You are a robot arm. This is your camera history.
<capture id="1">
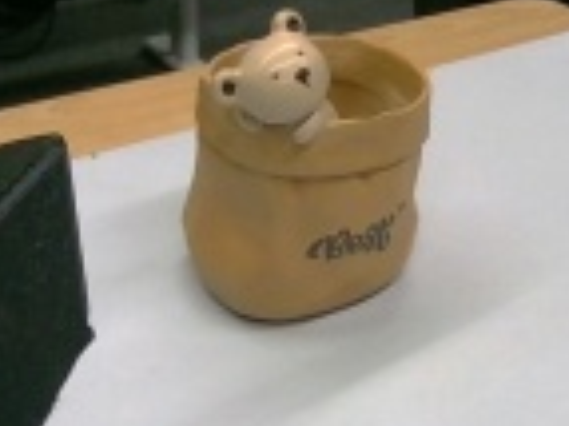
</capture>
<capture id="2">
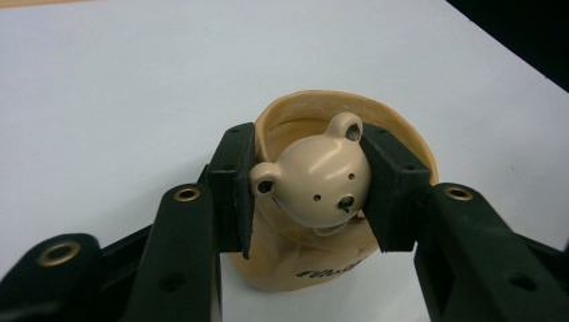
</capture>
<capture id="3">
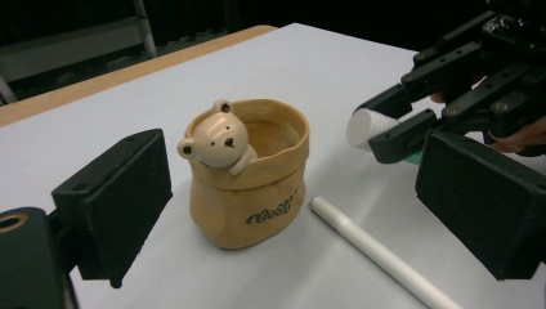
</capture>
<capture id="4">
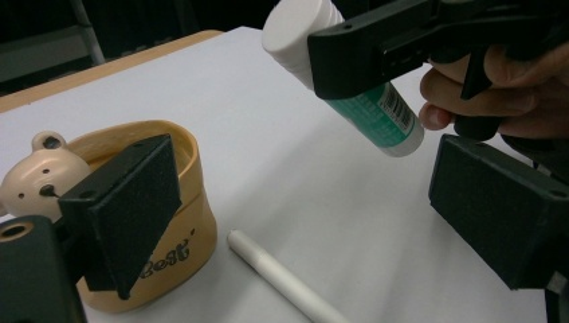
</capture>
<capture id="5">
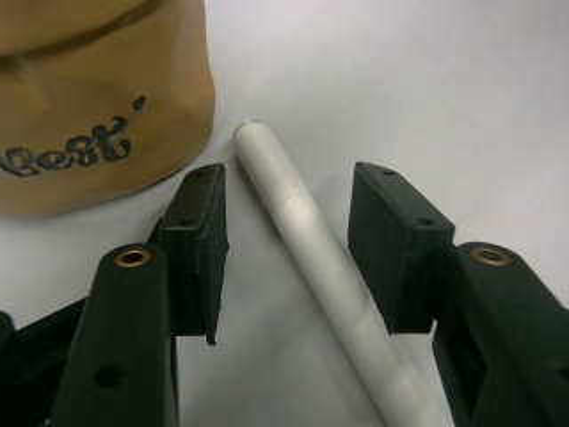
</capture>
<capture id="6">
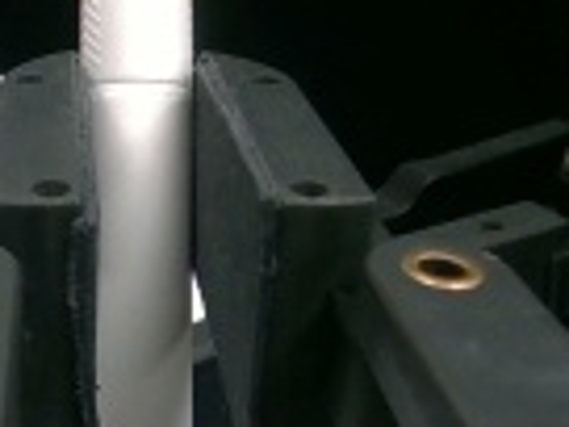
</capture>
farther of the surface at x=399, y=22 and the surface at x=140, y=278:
the surface at x=399, y=22
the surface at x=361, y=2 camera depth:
881 mm
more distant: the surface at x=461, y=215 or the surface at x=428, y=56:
the surface at x=428, y=56
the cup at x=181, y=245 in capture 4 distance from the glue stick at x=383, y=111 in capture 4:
121 mm
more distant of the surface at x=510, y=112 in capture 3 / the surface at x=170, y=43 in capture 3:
the surface at x=170, y=43 in capture 3
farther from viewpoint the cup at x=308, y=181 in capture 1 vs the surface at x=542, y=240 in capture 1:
the surface at x=542, y=240 in capture 1
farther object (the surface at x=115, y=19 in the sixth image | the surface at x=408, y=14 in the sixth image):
the surface at x=408, y=14 in the sixth image
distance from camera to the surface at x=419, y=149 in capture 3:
172 mm
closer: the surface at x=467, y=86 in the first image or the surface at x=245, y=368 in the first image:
the surface at x=245, y=368 in the first image
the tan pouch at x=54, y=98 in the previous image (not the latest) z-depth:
68 mm
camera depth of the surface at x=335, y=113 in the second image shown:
140 mm
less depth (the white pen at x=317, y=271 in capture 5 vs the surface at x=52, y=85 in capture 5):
the surface at x=52, y=85 in capture 5
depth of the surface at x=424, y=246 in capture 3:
200 mm
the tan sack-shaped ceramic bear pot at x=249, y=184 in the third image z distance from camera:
158 mm
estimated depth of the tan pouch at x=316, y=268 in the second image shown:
117 mm
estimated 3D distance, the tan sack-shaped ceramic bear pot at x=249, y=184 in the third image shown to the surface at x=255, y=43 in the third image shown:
432 mm
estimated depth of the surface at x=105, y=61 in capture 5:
67 mm
